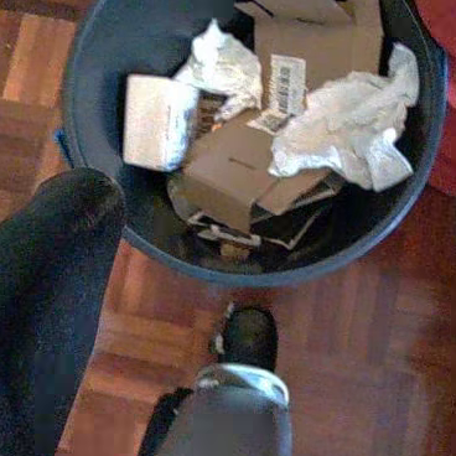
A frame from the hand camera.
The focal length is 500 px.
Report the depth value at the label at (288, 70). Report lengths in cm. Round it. It's about 50cm away.
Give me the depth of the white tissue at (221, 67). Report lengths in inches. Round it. It's 20in away.
